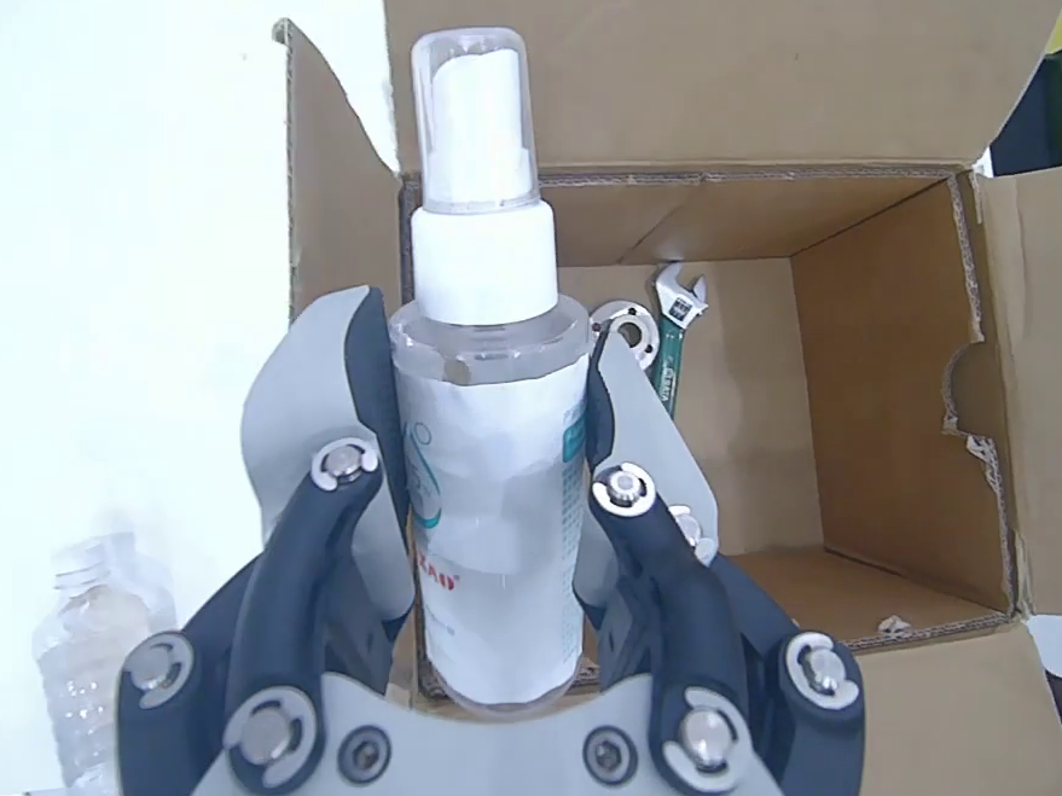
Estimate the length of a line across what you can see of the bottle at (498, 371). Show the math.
Physical span ≈ 3.5 cm
Opposite edges: (398, 382), (587, 362)
Span in the image = √((587 − 398)² + (382 − 362)²) = 190 px
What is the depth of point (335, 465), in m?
0.087
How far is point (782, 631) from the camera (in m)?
0.075
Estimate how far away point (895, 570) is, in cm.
30.3
